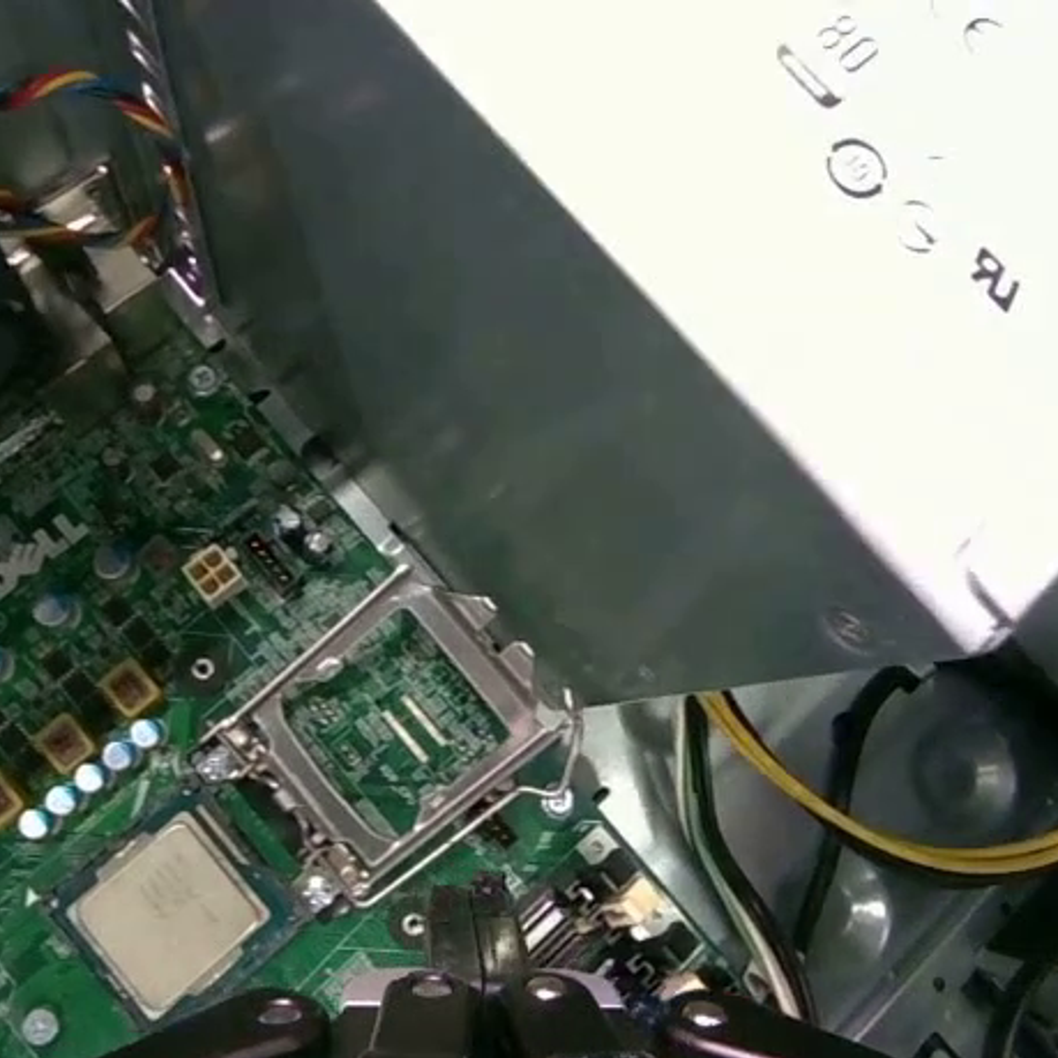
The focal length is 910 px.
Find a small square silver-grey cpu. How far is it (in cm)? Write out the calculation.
Position in the image: (167, 911)
Endpoints: (102, 965), (237, 867)
Span in the image = sqrt((237 - 102)**2 + (965 - 867)**2) = 167 px
Actual span ~ 3.4 cm
Depth = focal length * actual span / span in the image = 910 * 3.4 / 167 = 18.5 cm
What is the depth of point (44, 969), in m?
0.196
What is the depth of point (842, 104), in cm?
9.0
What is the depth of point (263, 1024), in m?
0.096
